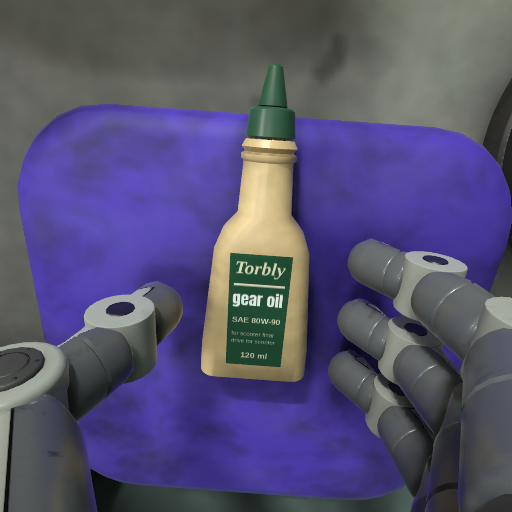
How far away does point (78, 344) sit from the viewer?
4.09 inches

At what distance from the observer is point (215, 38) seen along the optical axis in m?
0.250

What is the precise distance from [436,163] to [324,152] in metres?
0.053

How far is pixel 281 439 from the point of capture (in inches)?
8.58

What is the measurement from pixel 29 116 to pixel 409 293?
0.323 m

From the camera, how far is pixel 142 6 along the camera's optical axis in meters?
0.244

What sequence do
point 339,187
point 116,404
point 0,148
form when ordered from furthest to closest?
point 0,148
point 116,404
point 339,187

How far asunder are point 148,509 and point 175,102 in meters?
0.375

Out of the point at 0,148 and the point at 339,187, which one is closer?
the point at 339,187

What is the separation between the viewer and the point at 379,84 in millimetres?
258

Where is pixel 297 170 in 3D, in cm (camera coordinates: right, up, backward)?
(2.0, 4.1, -15.5)

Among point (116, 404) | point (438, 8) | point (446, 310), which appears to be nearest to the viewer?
point (446, 310)

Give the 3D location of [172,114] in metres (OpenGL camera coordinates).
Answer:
(-0.040, 0.067, -0.152)

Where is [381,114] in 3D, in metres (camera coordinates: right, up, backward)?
(0.104, 0.117, -0.266)

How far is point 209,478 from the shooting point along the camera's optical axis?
0.232m

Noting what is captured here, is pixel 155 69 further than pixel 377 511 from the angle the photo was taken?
No

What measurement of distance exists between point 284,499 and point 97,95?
417mm

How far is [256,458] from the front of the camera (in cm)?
22.4

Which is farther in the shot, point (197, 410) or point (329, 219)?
point (197, 410)

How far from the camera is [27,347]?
9.7cm

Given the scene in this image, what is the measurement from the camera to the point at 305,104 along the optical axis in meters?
0.265

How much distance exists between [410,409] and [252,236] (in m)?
0.097

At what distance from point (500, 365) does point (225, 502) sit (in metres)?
0.346
